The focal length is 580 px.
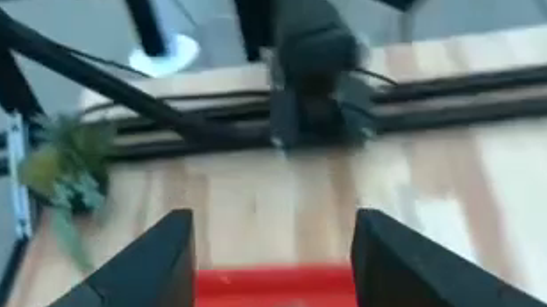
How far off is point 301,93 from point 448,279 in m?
0.620

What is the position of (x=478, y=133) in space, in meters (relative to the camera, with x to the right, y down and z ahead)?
(0.245, -0.025, 0.717)

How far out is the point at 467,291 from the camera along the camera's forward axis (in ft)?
0.246

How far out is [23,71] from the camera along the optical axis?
2.306 feet

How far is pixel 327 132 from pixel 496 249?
0.237m

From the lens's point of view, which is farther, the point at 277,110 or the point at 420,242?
the point at 277,110

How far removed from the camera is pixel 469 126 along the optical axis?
2.381 feet

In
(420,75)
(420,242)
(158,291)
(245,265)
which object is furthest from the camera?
(420,75)

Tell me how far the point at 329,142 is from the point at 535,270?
271 millimetres

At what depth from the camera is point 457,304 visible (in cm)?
7.1

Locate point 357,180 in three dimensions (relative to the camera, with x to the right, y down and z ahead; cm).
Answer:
(9.7, 3.1, 68.9)

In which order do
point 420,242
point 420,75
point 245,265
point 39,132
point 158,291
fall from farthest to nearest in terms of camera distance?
point 420,75 → point 39,132 → point 245,265 → point 420,242 → point 158,291

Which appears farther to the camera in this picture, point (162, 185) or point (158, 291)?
point (162, 185)

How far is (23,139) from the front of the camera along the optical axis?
2.302 ft

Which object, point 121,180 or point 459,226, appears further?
point 121,180

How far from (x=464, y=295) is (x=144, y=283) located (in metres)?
0.040

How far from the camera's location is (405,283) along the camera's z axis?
0.083 metres

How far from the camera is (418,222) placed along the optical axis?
24.97 inches

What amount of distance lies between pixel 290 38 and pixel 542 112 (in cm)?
32.5

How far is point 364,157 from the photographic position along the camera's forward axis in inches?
28.09

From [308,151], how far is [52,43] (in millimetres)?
339

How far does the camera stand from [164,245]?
85 millimetres

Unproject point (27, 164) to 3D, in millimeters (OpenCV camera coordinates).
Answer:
(-302, 13, 676)
